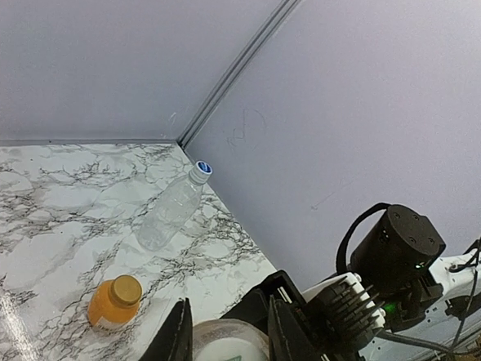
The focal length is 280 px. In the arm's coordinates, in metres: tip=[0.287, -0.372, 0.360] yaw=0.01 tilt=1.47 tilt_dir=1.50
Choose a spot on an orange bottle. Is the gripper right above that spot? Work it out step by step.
Orange bottle: pixel (114, 303)
Going straight down, the gripper lands: below the picture
Error right in the picture ~ 0.004 m
Error up in the picture ~ 0.113 m
Picture right, in the arm's axes = (cos(yaw), sin(yaw)) = (cos(0.01), sin(0.01)) = (1.000, 0.010)
Picture up, in the arm's axes = (-sin(yaw), cos(yaw)) = (-0.010, 1.000)
Move = error right * picture right + error up * picture up = 0.004 * (1.000, 0.010) + 0.113 * (-0.010, 1.000) = (0.003, 0.113) m
Goal = tip + move = (0.287, -0.372) + (0.003, 0.113) = (0.290, -0.259) m
Length of the move = sqrt(0.003**2 + 0.113**2) = 0.113 m
Lined up (within 0.02 m)? 0.113 >= 0.02, so no
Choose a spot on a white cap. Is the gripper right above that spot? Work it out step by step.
White cap: pixel (200, 173)
Going straight down, the gripper lands: below the picture
Error right in the picture ~ 0.045 m
Error up in the picture ~ 0.314 m
Picture right, in the arm's axes = (cos(yaw), sin(yaw)) = (cos(0.01), sin(0.01)) = (1.000, 0.010)
Picture up, in the arm's axes = (-sin(yaw), cos(yaw)) = (-0.010, 1.000)
Move = error right * picture right + error up * picture up = 0.045 * (1.000, 0.010) + 0.314 * (-0.010, 1.000) = (0.042, 0.314) m
Goal = tip + move = (0.287, -0.372) + (0.042, 0.314) = (0.329, -0.058) m
Length of the move = sqrt(0.042**2 + 0.314**2) = 0.317 m
Lined up (within 0.02 m)? 0.317 >= 0.02, so no
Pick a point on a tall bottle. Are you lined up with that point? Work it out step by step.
Tall bottle: pixel (178, 202)
Going straight down, the gripper lands: below the picture
Error right in the picture ~ 0.043 m
Error up in the picture ~ 0.303 m
Picture right, in the arm's axes = (cos(yaw), sin(yaw)) = (cos(0.01), sin(0.01)) = (1.000, 0.010)
Picture up, in the arm's axes = (-sin(yaw), cos(yaw)) = (-0.010, 1.000)
Move = error right * picture right + error up * picture up = 0.043 * (1.000, 0.010) + 0.303 * (-0.010, 1.000) = (0.040, 0.303) m
Goal = tip + move = (0.287, -0.372) + (0.040, 0.303) = (0.327, -0.069) m
Length of the move = sqrt(0.040**2 + 0.303**2) = 0.306 m
Lined up (within 0.02 m)? 0.306 >= 0.02, so no
